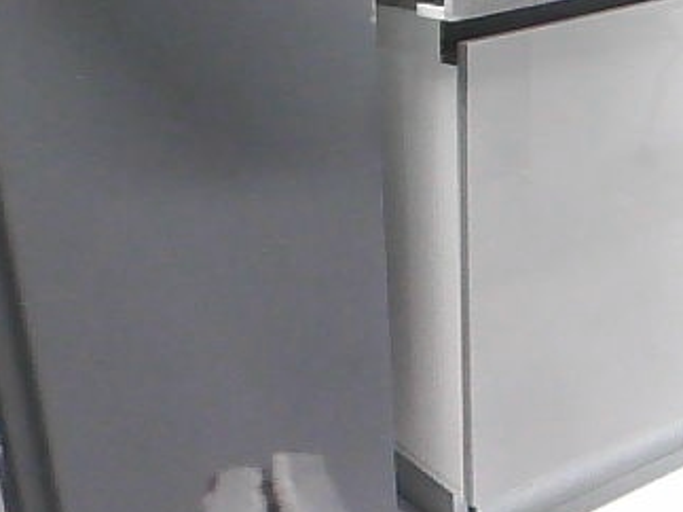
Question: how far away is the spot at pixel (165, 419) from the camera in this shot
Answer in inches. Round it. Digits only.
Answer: 40

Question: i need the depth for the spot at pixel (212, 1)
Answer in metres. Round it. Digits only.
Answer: 0.92

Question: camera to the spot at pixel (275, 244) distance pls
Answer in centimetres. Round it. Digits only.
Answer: 103

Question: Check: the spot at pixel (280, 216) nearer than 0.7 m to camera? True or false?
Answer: false

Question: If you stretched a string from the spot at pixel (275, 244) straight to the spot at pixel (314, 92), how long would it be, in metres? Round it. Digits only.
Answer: 0.16

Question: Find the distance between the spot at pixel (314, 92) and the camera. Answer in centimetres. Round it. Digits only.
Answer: 101

